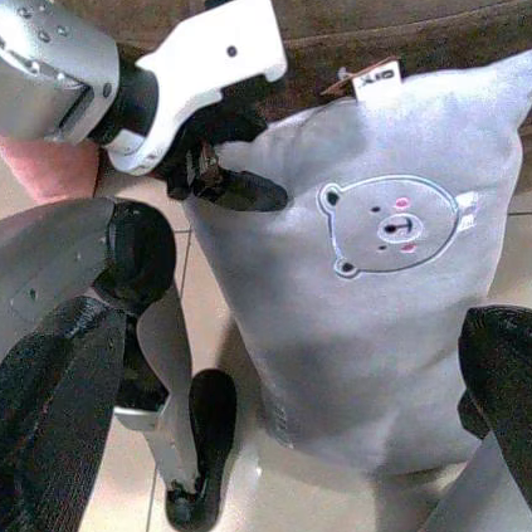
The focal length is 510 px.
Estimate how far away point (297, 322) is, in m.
0.406
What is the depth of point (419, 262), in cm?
34.8
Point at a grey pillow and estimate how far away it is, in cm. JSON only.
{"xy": [351, 284], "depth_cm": 36.9}
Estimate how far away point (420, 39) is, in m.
0.312
